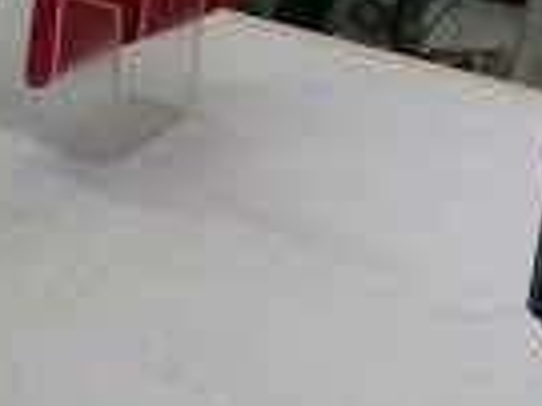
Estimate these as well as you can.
**Question:** How far away from the viewer does the spot at <166, 251> sit, in inches?
**Answer:** 11.8 in

**Question:** Which is nearest the camera out of the spot at <18, 203> and the spot at <375, 363>?
**Answer:** the spot at <375, 363>

**Question:** Please determine how far apart the spot at <271, 259> and the spot at <186, 331> are. (in inches)
**Answer:** 2.0 in

**Question:** Say the depth of the spot at <82, 239>. (in inches)
**Answer:** 11.8 in

**Question:** Give me the range from the camera to the spot at <10, 375>. (in inches)
**Answer:** 9.3 in

